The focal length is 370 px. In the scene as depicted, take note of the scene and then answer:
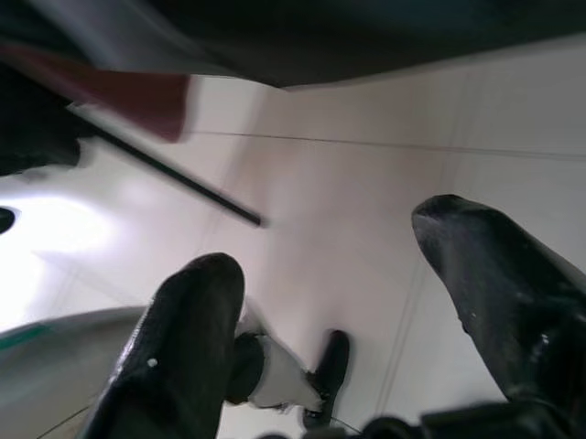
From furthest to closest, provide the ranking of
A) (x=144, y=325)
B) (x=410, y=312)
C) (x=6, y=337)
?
(x=410, y=312), (x=6, y=337), (x=144, y=325)

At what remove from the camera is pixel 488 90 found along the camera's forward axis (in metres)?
0.84

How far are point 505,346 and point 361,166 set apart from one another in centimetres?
83.2

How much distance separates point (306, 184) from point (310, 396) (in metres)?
0.49

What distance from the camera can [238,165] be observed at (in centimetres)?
100.4

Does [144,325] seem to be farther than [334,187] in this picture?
No

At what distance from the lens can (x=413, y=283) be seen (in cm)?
72.2

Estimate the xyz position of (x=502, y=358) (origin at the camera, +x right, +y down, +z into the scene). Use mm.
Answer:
(38, 26, 68)

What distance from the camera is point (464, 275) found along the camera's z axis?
76 mm

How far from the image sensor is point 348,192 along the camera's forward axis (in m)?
0.87

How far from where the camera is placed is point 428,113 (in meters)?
0.85

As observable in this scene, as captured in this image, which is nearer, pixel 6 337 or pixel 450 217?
pixel 450 217

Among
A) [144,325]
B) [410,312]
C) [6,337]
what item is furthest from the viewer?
[410,312]

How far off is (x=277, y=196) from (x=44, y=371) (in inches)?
26.77

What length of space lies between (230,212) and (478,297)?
2.688 feet

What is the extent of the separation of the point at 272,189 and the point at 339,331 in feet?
1.27

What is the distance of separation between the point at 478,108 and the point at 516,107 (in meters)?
0.08

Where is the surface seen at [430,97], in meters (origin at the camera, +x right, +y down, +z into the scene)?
(0.321, -0.276, 0.867)

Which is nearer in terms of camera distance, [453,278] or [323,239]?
[453,278]

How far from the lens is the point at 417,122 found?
2.792 ft

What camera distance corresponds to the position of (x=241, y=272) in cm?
10.5

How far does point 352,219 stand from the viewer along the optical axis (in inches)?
32.88

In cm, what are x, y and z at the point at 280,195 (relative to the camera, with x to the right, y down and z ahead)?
(-3.3, -4.8, 91.3)
